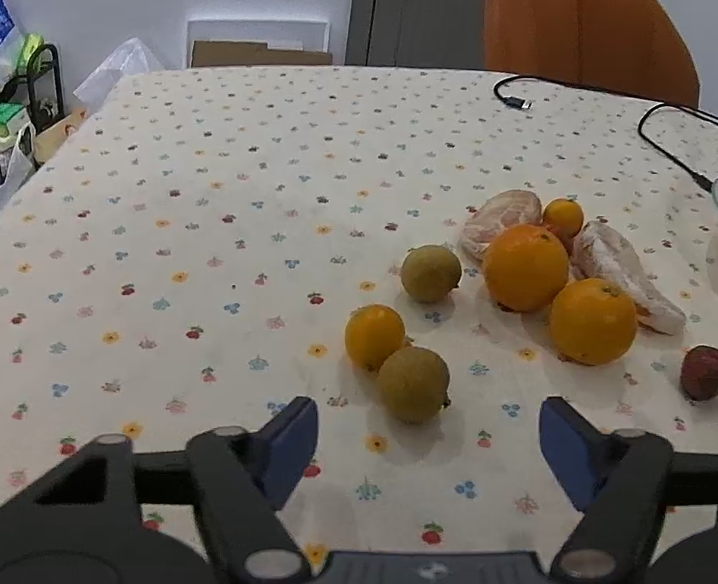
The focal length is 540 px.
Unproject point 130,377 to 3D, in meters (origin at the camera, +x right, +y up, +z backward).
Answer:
(-0.091, -0.033, -0.196)

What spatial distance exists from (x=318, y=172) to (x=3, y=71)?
157.2 cm

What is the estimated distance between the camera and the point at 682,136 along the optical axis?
1.586 feet

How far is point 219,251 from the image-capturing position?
0.26 m

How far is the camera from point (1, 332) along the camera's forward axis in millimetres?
204

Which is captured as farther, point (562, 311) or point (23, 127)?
point (23, 127)

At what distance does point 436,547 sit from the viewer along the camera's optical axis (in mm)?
153

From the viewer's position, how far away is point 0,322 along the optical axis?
0.685 feet

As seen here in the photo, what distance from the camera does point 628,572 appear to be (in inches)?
2.14

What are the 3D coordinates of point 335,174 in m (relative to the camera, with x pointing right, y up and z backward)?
(-0.015, 0.074, -0.333)

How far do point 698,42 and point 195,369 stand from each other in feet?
5.04

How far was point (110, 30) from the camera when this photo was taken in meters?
1.46

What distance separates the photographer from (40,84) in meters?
1.47

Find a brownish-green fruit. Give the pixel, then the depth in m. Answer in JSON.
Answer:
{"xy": [413, 383], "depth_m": 0.182}

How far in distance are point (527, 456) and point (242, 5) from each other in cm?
167.1

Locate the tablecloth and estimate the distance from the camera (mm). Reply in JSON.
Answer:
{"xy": [185, 245], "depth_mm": 264}

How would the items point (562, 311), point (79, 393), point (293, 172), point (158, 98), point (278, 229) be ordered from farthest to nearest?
point (158, 98)
point (293, 172)
point (278, 229)
point (562, 311)
point (79, 393)

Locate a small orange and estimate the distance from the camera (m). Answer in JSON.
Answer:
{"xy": [373, 336], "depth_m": 0.199}

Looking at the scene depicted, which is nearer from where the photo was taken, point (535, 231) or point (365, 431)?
point (365, 431)

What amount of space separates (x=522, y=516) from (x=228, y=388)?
0.379 ft
